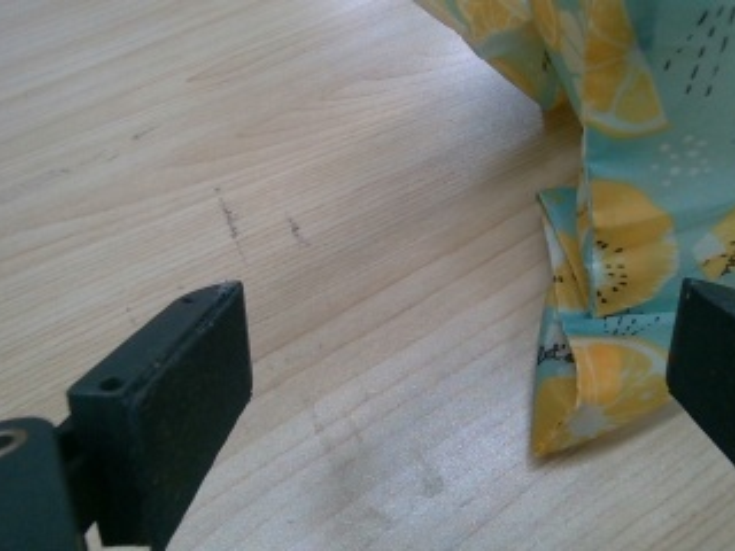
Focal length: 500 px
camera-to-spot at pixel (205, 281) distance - 184 millimeters
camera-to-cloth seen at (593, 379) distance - 118 millimeters
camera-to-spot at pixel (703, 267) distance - 139 millimeters
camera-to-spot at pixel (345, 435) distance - 144 millimeters
